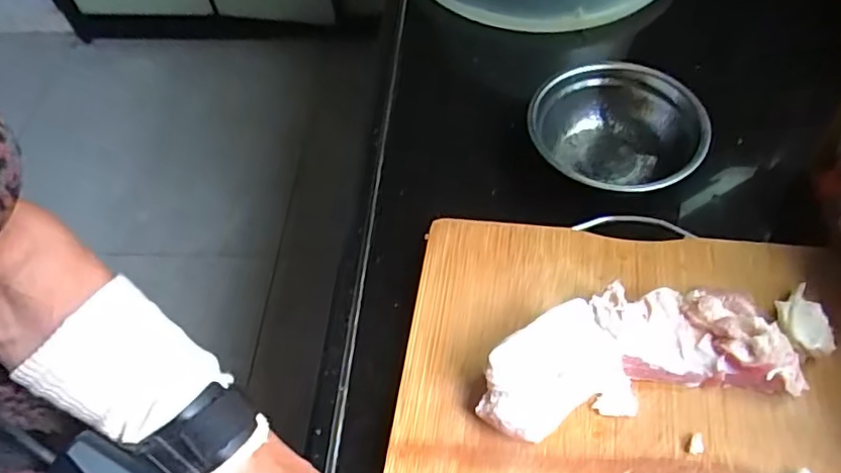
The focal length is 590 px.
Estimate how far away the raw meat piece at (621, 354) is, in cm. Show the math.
Edge pixels: (475, 411), (798, 352)
True span ≈ 22.0 cm
Span in the image = √((798 - 475)² + (411 - 352)²) = 328 px
Depth = focal length · true span / span in the image = 590 · 22.0 / 328 = 39.6 cm
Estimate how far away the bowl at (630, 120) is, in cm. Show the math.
Edge pixels: (526, 125), (711, 125)
True span ≈ 16.5 cm
Span in the image = 711 - 526 = 185 px
Depth = focal length · true span / span in the image = 590 · 16.5 / 185 = 52.6 cm
